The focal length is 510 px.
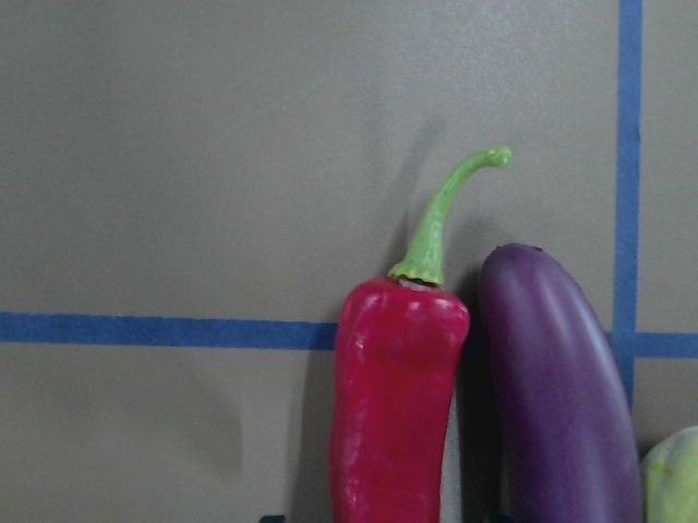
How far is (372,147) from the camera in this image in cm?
18.2

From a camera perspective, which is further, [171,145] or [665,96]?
[665,96]

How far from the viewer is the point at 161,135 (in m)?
0.173

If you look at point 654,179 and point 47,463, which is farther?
point 654,179

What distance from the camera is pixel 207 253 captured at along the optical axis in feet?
0.577

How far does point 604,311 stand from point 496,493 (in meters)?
0.080

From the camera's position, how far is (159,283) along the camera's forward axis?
0.174 m

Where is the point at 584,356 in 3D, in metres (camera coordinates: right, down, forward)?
(0.072, 0.029, 0.156)

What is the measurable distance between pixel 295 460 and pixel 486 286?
91mm

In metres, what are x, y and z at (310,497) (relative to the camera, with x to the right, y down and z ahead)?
(-0.014, 0.084, 0.181)

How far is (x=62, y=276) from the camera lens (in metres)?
0.170

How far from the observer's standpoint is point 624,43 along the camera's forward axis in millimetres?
194

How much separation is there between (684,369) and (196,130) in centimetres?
20.6

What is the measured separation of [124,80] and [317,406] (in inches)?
5.17

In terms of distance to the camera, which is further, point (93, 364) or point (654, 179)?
point (654, 179)

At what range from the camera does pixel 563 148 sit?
0.627 ft

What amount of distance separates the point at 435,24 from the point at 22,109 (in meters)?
0.146

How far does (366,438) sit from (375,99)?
0.117 meters

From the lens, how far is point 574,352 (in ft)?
0.511

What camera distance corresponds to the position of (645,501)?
0.172m

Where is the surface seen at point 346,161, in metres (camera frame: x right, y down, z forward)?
(-0.001, -0.037, 0.181)
